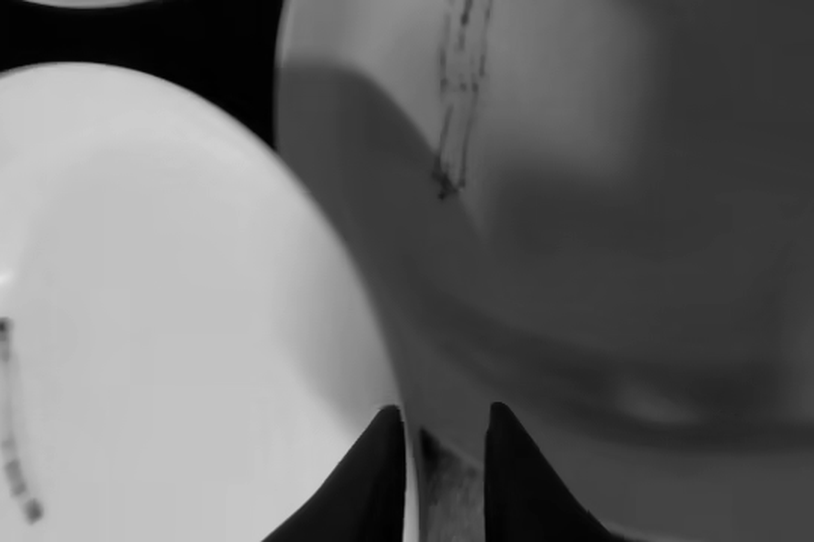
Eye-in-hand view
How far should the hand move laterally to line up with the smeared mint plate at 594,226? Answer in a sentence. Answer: The sideways correction needed to align the end effector with the smeared mint plate at 594,226 is 3.7 centimetres to the right.
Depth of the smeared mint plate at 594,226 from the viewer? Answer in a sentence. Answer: Relative to the camera, the smeared mint plate at 594,226 sits at a depth of 11.6 centimetres.
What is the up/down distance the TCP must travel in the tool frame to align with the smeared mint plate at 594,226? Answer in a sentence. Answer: For the arm to point straight at the smeared mint plate at 594,226, its up/down shift in the gripper's own frame is 3.2 centimetres up.
